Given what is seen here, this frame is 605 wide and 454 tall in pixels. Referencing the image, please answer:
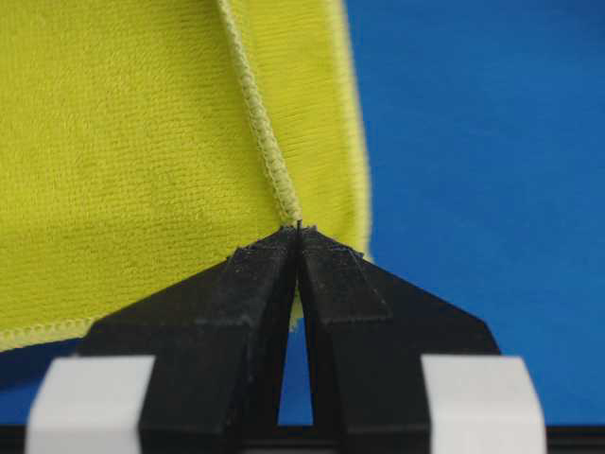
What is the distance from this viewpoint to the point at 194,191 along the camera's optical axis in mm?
183

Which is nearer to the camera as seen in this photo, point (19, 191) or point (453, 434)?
point (453, 434)

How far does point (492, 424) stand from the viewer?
67mm

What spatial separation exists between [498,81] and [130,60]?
0.127 m

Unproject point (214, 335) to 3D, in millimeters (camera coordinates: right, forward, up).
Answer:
(-12, 89, -17)

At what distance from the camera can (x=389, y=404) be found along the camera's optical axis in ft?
0.247

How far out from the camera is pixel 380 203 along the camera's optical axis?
0.662 ft

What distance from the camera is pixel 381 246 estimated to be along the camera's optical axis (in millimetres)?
199

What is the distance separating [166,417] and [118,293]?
0.111 metres

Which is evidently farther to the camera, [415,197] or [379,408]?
[415,197]

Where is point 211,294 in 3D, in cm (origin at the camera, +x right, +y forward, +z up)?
(-1.4, 10.6, -1.3)

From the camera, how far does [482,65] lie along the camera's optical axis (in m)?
0.214

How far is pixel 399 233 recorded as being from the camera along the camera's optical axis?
200 millimetres

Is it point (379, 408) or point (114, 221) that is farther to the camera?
point (114, 221)

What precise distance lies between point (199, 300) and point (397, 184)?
117 millimetres

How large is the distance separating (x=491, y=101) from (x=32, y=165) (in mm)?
154

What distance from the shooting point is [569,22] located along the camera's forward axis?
0.721 feet

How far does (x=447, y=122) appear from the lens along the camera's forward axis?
0.209 metres

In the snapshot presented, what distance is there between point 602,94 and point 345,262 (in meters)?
0.145

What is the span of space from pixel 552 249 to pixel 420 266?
4.7 cm

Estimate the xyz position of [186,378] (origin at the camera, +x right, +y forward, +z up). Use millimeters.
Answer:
(-13, 76, -20)
